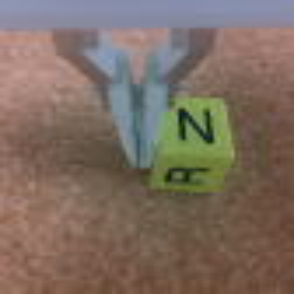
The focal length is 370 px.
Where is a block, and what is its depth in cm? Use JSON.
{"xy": [187, 148], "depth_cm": 17.6}
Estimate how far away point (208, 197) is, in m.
0.19
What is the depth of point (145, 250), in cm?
17.1
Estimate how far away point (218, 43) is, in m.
0.26
